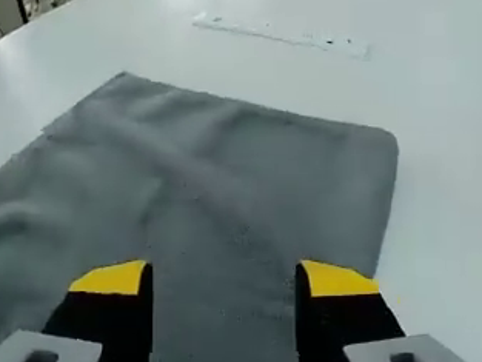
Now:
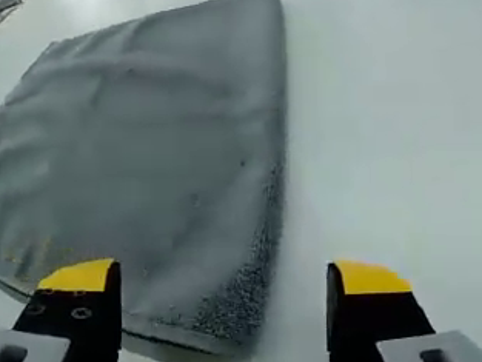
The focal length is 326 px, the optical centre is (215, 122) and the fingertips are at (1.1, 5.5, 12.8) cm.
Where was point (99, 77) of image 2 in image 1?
[161, 178]
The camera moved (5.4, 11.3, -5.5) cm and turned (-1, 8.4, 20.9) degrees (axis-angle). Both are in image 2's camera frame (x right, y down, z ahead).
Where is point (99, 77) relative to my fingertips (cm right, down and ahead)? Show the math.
In image 1: (161, 178)
Lens distortion: small
Without the rotation = (161, 178) rotated by (1, -8.4, -20.9) degrees = (135, 199)
Parallax in y = 199 - 77 = 122 px
Pixels from centre = 199 - 122 = 77 px
Depth = (focal length × move down - pixels from centre × move ahead) / parallax = (326 × 11.3 - 77 × (-5.5)) / 122 = (3683.8 - (-423.5)) / 122 = 4107.3 / 122 = 33.7 cm
Right of the camera ≈ -12.6 cm
Down from the camera ≈ -4.9 cm
From the fingertips = (right, down, depth) - fingertips = (-12.6, -4.9, 33.7) - (1.1, 5.5, 12.8) = (-13.7, -10.4, 20.9) cm
Between the fingers? no
